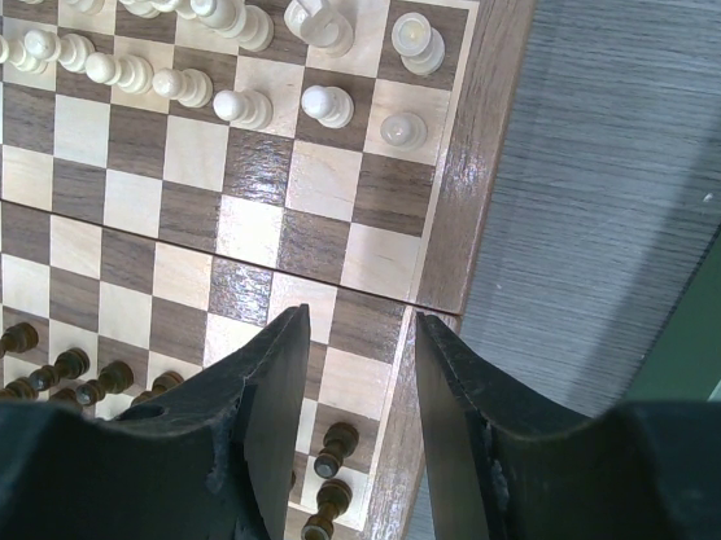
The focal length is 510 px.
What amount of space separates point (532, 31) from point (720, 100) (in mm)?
78

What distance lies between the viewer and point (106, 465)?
4.3cm

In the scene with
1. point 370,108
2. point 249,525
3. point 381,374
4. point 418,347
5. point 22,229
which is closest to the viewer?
point 249,525

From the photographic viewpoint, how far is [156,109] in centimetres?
22.7

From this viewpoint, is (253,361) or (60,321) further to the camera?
(60,321)

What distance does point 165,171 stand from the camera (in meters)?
0.23

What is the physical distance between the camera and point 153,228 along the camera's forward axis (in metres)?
0.24

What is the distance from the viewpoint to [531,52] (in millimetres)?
207

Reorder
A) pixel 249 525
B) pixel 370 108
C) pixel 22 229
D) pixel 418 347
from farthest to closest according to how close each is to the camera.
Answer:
pixel 22 229
pixel 370 108
pixel 418 347
pixel 249 525

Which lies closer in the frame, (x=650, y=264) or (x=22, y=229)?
(x=650, y=264)

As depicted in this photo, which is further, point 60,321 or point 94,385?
point 60,321

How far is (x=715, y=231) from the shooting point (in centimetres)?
20.4

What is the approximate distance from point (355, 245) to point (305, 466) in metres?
0.12

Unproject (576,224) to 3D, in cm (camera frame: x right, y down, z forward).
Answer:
(9.3, -2.0, 21.7)

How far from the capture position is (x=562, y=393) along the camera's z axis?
23.5cm

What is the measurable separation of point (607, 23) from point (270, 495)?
0.21 meters

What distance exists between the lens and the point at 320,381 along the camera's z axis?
23.6 cm

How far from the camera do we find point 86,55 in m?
0.22

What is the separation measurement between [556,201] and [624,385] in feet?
0.29

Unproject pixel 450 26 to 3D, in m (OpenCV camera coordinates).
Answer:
(0.034, -0.092, 0.190)

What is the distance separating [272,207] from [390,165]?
0.06m

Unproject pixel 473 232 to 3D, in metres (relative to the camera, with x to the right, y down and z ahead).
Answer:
(0.046, -0.015, 0.204)

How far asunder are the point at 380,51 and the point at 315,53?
0.03 metres
